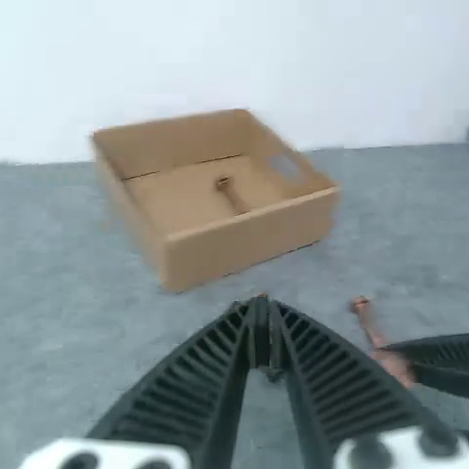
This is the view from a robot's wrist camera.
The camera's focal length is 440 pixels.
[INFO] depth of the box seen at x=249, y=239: 0.40 metres.
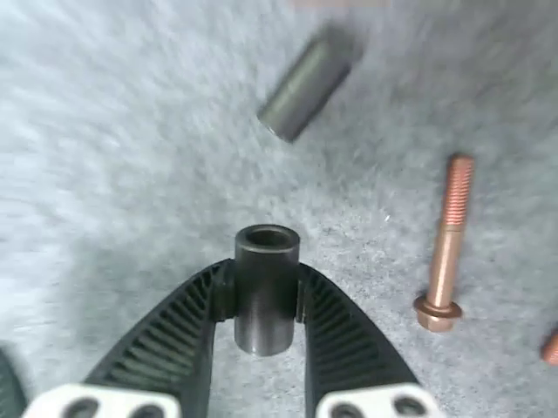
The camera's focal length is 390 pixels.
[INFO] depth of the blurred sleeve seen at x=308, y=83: 0.14 metres.
